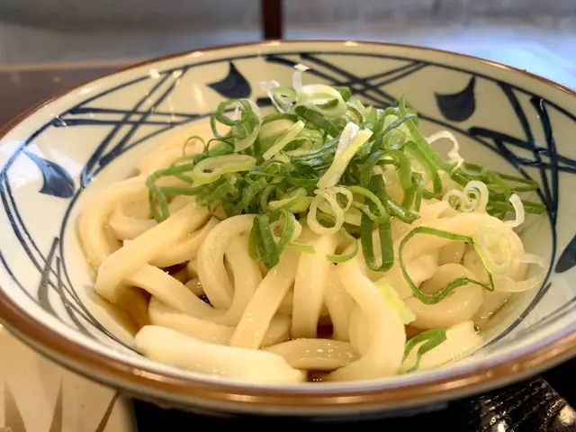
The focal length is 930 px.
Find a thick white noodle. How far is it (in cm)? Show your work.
Location: (214, 356)
Edge pixels: (135, 338), (304, 378)
Size in pixels = sqrt((304 - 135)**2 + (378 - 338)**2) = 174 px
Physical size ~ 4.4 cm
Distance = focal length * physical size / size in pixels = 930 * 4.4 / 174 = 23.5 cm
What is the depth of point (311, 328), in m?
0.267
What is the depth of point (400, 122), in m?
0.284
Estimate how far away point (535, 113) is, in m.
0.305
